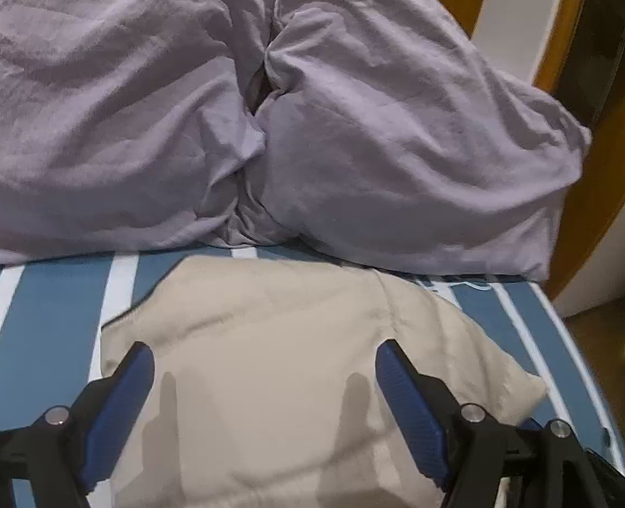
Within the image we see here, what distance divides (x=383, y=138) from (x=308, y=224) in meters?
0.12

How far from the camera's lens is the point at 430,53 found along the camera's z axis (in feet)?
0.98

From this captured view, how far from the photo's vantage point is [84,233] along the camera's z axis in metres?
0.28

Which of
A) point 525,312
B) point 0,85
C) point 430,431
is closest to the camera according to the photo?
point 430,431

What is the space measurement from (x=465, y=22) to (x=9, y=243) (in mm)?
661

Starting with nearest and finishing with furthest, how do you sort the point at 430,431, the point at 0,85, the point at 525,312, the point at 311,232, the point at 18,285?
the point at 430,431, the point at 0,85, the point at 18,285, the point at 311,232, the point at 525,312

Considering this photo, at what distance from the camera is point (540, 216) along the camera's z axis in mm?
495

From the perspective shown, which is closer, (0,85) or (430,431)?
(430,431)

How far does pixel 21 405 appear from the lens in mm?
174

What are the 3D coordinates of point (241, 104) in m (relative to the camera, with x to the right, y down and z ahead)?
(-0.070, -0.157, 0.325)

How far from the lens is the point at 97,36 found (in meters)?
0.20

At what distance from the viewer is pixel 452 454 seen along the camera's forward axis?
0.213ft

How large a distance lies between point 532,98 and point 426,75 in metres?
0.26

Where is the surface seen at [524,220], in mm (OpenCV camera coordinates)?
(348, -55, 473)

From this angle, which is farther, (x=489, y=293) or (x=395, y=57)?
(x=489, y=293)

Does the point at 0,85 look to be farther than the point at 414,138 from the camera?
No

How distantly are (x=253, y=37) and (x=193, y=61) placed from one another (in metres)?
0.07

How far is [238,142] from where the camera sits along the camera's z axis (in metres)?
0.32

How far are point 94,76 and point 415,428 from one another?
1.065 feet

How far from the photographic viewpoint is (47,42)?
0.587ft

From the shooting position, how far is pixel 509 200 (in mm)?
418

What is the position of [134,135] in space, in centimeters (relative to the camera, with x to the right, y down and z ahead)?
(-16.0, -11.1, 26.6)

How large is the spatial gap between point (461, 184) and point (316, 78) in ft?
0.68
